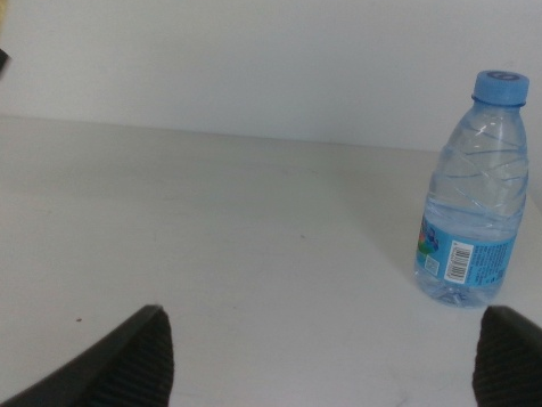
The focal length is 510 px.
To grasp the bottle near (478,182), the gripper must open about 0.063 meters.
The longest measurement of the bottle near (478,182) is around 0.168 meters.
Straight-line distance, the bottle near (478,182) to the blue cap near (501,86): 0.064 meters.
